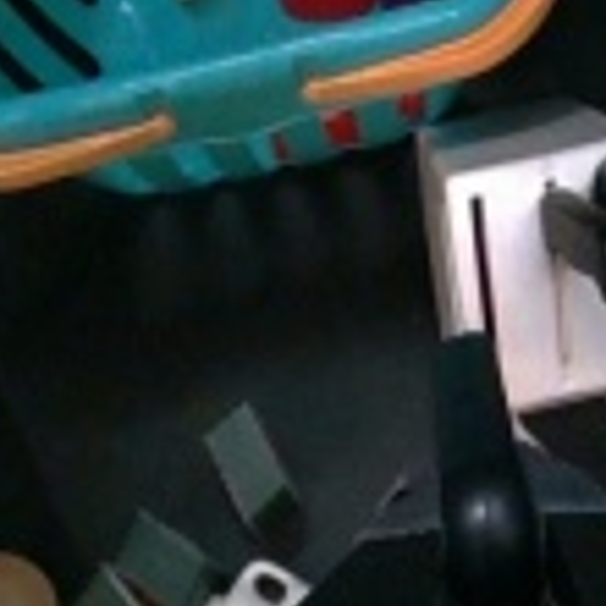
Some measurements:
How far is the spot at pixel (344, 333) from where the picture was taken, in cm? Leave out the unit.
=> 44.5
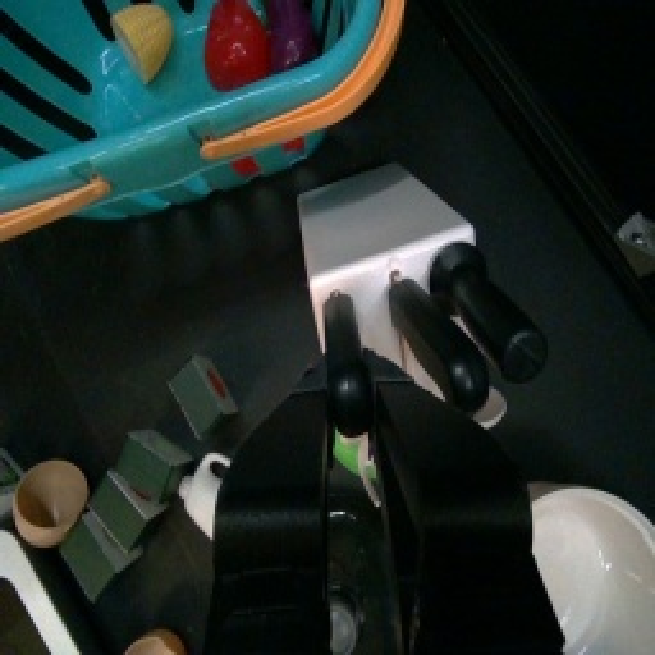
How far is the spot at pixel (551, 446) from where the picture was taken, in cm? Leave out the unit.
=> 30.0
